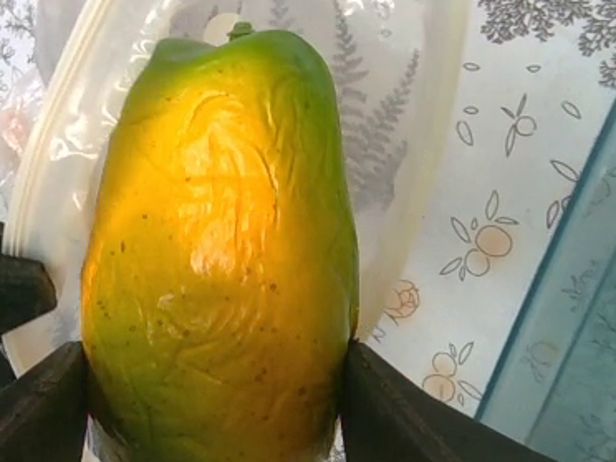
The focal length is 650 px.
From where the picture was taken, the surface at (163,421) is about 12.0 cm away.
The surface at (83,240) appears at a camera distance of 12.6 cm.
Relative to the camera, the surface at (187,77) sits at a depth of 12.2 cm.
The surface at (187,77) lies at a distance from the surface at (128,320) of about 4.7 cm.
